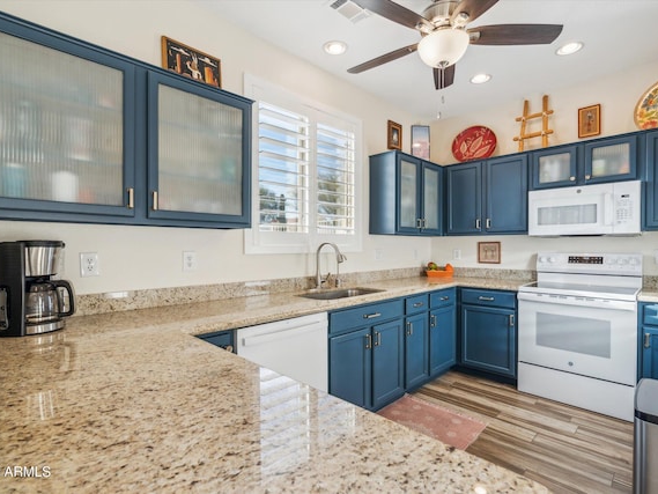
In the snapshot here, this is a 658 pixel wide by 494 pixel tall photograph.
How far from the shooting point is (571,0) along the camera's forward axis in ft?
6.84

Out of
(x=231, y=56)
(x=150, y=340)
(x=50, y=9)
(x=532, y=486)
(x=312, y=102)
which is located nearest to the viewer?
(x=532, y=486)

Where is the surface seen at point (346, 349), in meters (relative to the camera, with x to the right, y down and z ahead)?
(0.12, 0.68, 2.31)

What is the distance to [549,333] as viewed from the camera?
283 centimetres

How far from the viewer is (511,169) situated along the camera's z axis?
339 centimetres

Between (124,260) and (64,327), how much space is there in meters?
0.49

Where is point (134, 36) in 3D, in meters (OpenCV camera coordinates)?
(-1.10, -1.19, 2.00)

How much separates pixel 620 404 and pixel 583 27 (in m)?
2.69

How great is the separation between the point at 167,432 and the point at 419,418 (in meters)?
2.27

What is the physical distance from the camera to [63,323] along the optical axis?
155cm

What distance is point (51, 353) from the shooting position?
122 cm

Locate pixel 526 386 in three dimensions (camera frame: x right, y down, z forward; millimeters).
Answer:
(1695, 1199, 2942)

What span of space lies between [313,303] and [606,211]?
8.22ft

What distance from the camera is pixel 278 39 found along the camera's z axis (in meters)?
2.59

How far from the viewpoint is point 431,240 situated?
4320 millimetres

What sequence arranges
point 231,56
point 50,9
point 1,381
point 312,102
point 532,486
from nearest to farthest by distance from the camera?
point 532,486, point 1,381, point 50,9, point 231,56, point 312,102

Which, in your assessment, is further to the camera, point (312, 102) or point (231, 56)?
point (312, 102)

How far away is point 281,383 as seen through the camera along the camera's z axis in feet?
3.02

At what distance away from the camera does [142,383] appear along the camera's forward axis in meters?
0.95

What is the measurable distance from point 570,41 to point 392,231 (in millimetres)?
1968

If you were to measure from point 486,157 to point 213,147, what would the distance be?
2.89 m

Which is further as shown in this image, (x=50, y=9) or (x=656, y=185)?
(x=656, y=185)
